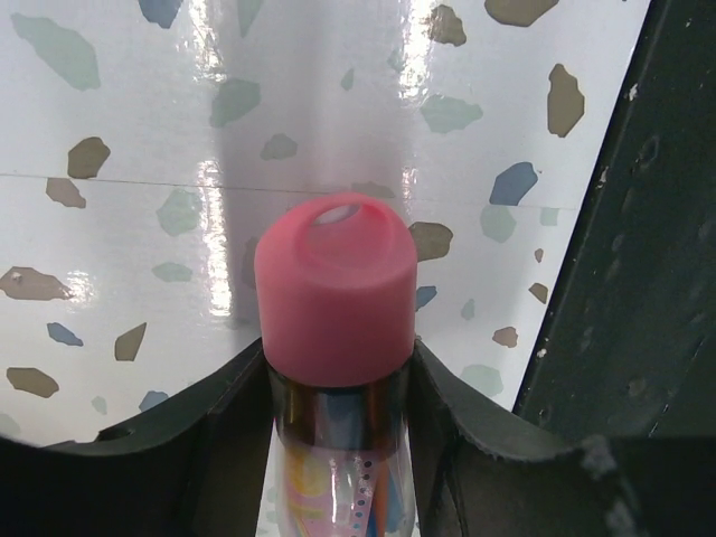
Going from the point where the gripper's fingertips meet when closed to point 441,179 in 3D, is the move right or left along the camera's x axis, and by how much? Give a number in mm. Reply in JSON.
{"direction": "right", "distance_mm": 31}

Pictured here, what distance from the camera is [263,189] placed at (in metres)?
0.125

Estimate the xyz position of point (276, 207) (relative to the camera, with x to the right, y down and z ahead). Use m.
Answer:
(-0.026, -0.019, 0.128)

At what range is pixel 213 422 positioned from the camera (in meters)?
0.080

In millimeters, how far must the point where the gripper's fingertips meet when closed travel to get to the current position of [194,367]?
53

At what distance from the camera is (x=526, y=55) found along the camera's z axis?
0.377 ft

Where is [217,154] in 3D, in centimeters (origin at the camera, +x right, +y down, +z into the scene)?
(-4.0, -3.2, 11.9)

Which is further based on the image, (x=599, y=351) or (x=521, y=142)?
(x=599, y=351)

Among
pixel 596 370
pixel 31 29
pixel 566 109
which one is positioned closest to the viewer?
pixel 31 29

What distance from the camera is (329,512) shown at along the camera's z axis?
0.418 ft

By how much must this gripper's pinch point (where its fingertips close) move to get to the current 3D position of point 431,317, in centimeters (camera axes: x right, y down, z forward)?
(3.1, -0.9, 0.4)

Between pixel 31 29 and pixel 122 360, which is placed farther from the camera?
pixel 122 360

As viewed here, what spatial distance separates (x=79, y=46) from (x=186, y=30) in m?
0.026

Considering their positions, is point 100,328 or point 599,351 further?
point 599,351

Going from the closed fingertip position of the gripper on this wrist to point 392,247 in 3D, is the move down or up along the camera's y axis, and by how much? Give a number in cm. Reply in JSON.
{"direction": "up", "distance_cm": 3.1}

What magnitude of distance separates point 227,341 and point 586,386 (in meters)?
0.139

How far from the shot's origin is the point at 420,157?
12.5 cm

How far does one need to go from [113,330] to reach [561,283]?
15.1cm

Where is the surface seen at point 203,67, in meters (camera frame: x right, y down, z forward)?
(-0.041, -0.051, 0.109)

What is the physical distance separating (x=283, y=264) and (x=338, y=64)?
0.176 ft

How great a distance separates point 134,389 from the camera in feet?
0.506

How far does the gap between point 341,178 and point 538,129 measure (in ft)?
0.192

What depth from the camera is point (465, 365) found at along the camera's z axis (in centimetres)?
16.4

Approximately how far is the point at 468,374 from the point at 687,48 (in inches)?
4.75

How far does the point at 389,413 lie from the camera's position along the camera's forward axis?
0.122 meters

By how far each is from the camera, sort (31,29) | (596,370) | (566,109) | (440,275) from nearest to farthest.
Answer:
1. (31,29)
2. (566,109)
3. (440,275)
4. (596,370)

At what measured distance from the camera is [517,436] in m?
0.068
